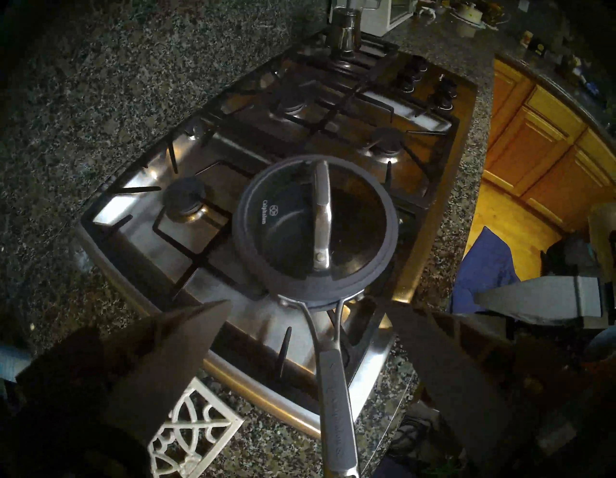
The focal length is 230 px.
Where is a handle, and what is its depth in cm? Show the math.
Pixel: (321, 198)
Opposite edges: (322, 160), (322, 269)
Apparent size = 269 − 160 = 109 px
Actual size ≈ 8.6 cm
Distance from the camera = focal length × actual size ÷ apparent size = 230 × 8.6 ÷ 109 = 18.1 cm
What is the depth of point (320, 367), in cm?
17.0
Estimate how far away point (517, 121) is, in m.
1.07
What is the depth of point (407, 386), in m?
0.27
